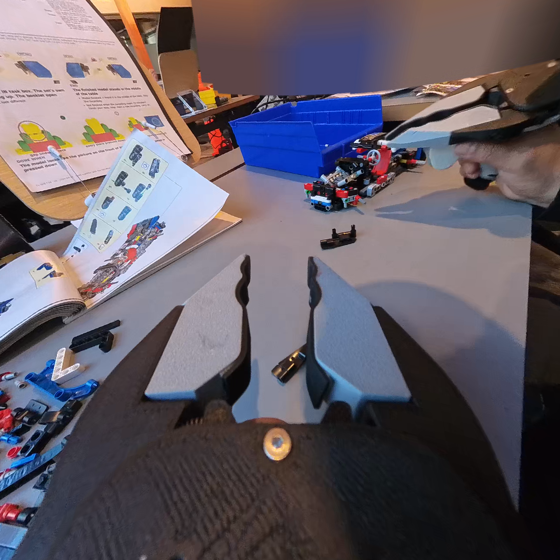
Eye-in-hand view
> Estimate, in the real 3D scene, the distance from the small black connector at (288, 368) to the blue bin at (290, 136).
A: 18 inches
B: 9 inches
A
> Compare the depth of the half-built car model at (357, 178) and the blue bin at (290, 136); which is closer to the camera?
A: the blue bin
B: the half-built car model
B
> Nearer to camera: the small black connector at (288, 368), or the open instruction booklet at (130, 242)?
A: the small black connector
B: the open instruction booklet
A
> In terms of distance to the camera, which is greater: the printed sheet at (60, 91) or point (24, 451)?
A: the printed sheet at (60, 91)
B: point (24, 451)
A
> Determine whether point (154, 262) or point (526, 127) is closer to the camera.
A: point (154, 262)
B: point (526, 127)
B
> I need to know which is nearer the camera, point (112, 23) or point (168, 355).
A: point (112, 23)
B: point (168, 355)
B
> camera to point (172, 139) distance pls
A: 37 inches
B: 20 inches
B
